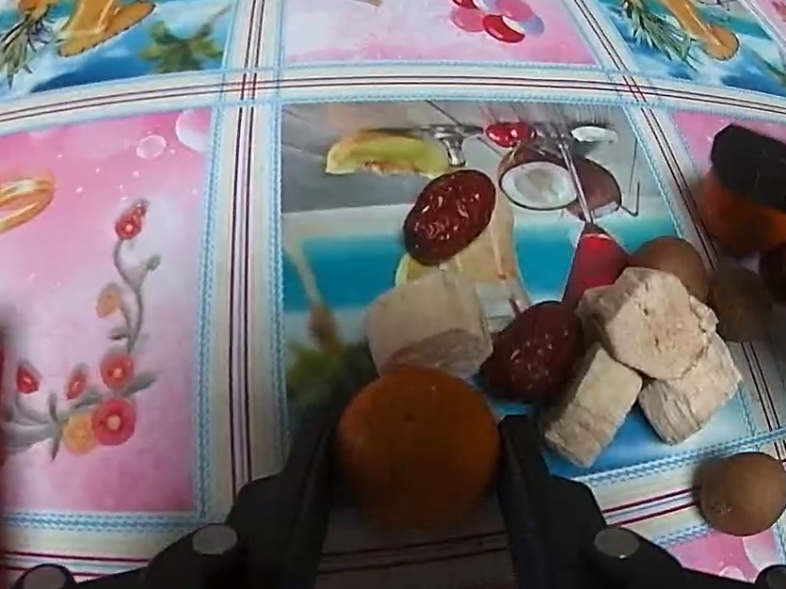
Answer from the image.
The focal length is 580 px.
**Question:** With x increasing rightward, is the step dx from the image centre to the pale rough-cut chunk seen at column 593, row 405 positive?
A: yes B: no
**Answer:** A: yes

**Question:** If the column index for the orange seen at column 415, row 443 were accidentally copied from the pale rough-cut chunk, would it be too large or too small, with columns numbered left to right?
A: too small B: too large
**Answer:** B: too large

